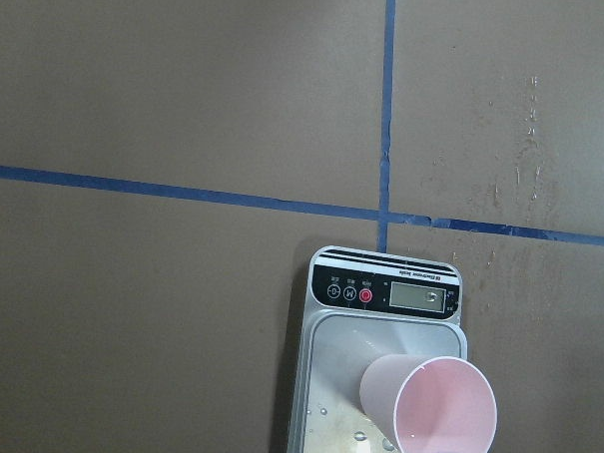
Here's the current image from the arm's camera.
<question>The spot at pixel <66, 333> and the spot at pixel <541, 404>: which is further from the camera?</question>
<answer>spot at pixel <541, 404></answer>
